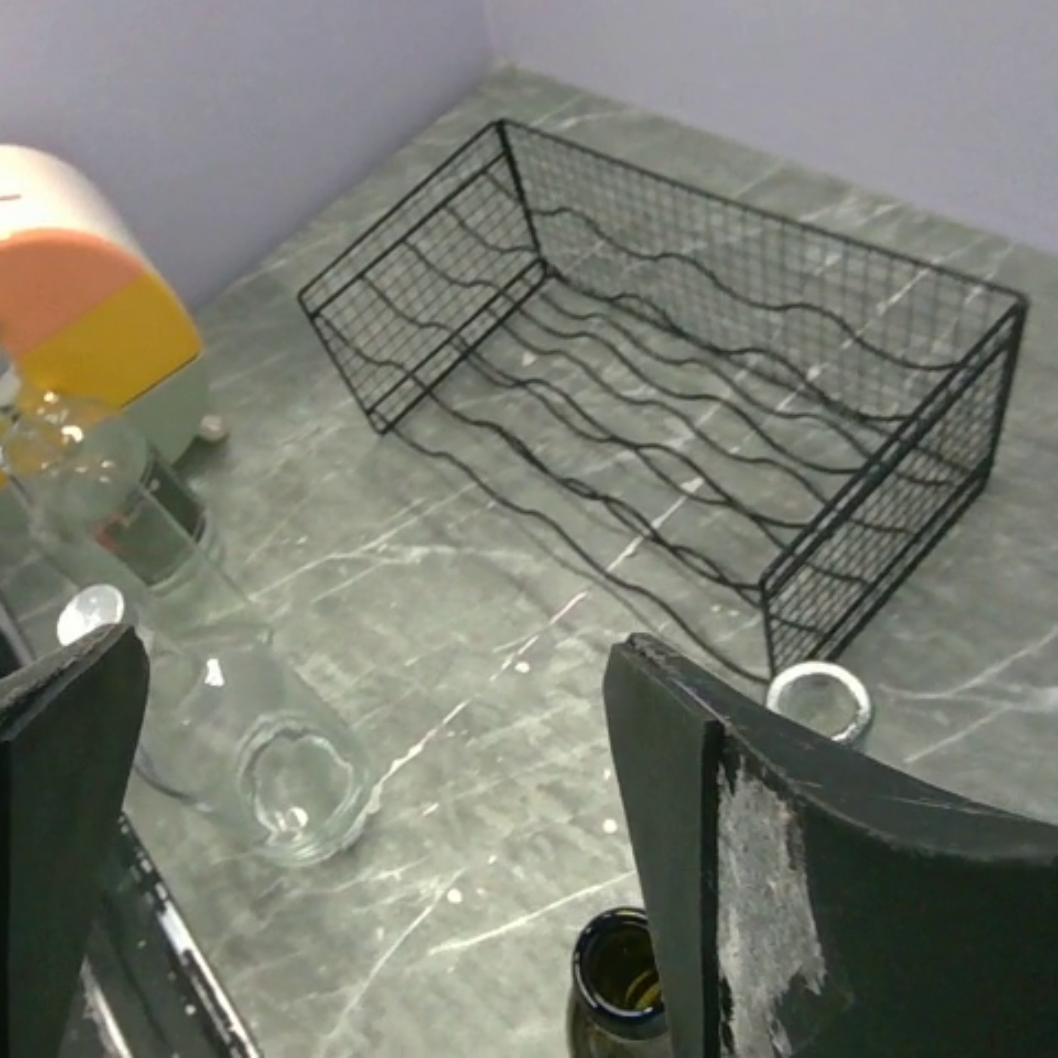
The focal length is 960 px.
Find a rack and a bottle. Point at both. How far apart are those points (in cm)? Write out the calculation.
Rack: at (704, 380), depth ≈ 67.3 cm
Bottle: at (106, 497), depth ≈ 62.4 cm
Difference across the image ≈ 41.4 cm
Depth difference = 67.3 − 62.4 = 4.9 cm
Straight-line distance = √(difference across the image² + depth difference²) = √(41.4² + 4.9²) = 41.7 cm
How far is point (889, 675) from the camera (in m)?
0.520
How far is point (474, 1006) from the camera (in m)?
0.498
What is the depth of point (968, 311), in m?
0.632
